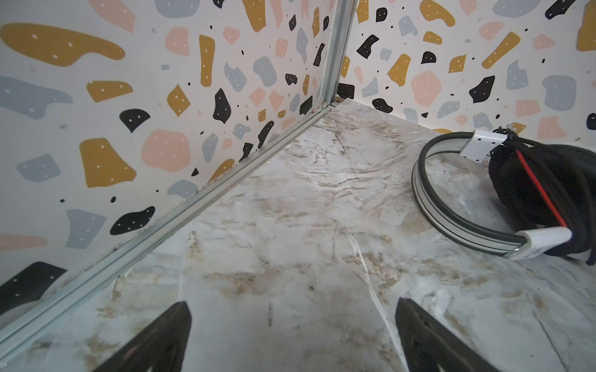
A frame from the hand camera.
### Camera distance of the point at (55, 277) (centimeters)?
21 cm

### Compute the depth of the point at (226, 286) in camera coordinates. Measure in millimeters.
187 mm

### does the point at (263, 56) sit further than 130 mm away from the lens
yes

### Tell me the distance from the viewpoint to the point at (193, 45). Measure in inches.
9 in

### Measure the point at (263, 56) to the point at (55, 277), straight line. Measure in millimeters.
355 mm

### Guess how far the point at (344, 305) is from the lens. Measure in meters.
0.19 m

